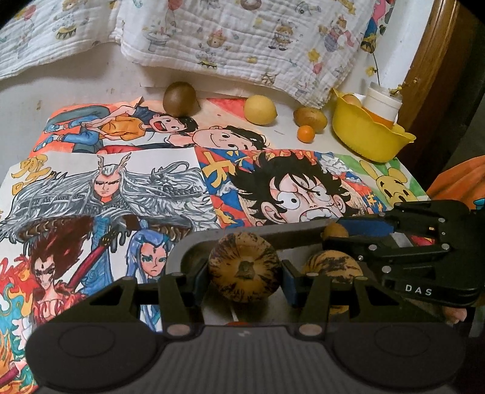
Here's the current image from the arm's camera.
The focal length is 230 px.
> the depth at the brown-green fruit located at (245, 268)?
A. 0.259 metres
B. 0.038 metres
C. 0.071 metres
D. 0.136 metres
D
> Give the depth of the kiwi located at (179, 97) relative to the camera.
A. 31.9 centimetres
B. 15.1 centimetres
A
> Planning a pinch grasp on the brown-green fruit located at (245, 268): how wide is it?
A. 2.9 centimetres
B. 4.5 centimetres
B
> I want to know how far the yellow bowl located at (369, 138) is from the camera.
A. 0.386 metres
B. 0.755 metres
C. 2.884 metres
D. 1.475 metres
A
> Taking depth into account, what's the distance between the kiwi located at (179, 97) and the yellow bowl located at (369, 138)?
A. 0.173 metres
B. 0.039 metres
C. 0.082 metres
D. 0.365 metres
D
